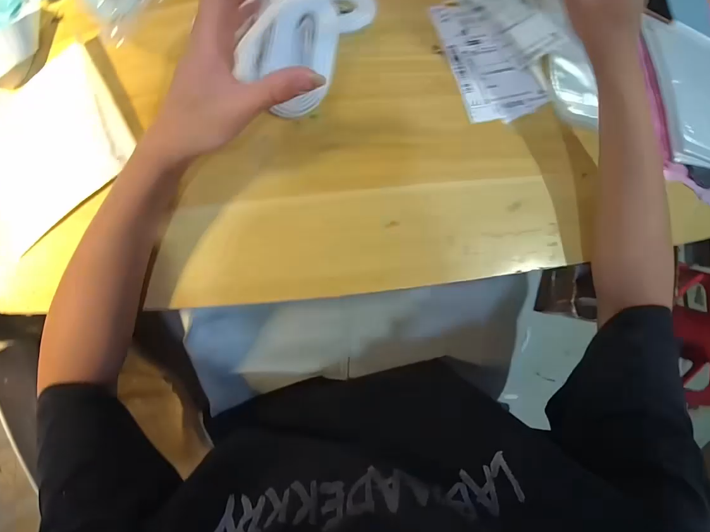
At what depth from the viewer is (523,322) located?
43.09 inches

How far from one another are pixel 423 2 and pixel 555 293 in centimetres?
52.2

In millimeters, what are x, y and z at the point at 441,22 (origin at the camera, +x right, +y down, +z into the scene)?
(88, -234, 318)

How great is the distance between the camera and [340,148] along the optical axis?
1.067 feet

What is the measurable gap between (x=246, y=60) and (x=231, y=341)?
321 millimetres

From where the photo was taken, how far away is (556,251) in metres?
0.34

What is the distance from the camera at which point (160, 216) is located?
0.29m

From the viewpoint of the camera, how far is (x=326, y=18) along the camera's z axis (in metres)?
0.29

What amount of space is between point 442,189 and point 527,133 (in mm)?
106

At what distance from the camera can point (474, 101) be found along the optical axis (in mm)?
327

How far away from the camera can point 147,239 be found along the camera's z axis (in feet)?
0.93

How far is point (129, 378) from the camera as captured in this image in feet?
2.28

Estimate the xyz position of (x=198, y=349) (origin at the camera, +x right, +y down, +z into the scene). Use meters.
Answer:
(-0.205, 0.114, 0.478)

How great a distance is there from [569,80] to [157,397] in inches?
34.14

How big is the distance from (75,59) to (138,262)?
24.5 cm

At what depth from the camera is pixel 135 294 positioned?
0.979 ft

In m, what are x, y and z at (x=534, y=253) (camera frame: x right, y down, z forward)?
(0.171, -0.009, 0.341)
